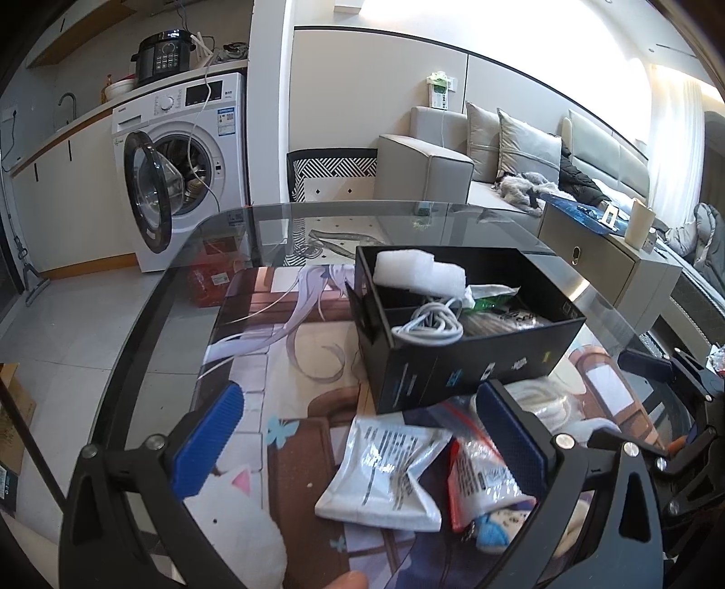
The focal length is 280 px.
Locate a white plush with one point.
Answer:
[236, 530]

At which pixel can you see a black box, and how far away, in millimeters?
[458, 362], 167 millimeters

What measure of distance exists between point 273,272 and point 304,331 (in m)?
0.112

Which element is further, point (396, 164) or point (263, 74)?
point (396, 164)

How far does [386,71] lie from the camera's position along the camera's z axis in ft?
3.834

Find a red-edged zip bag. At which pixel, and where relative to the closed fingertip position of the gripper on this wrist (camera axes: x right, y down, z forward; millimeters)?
(480,475), offset (71, 69, 1)

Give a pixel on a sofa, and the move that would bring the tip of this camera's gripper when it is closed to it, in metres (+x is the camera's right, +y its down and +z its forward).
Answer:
(453, 163), offset (0.321, -0.510, 0.711)

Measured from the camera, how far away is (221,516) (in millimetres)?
118

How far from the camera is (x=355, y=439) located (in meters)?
0.169

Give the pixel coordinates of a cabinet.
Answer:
(607,253)

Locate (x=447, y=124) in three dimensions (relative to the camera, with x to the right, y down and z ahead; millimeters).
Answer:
(491, -1002, 1290)

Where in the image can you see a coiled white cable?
(431,324)

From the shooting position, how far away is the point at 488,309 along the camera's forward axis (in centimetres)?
24.8

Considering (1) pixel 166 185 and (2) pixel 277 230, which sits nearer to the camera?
(2) pixel 277 230

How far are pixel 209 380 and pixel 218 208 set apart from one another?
39.57 inches

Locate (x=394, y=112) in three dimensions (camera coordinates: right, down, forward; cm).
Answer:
(19.5, -109.3, 133.2)

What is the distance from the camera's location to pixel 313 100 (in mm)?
1235

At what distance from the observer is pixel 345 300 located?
0.295 metres

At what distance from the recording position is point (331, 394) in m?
0.205

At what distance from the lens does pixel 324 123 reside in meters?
1.331

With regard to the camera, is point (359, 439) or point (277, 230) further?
point (277, 230)

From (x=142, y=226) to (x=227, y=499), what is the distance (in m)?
1.158

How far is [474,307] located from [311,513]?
0.711 ft
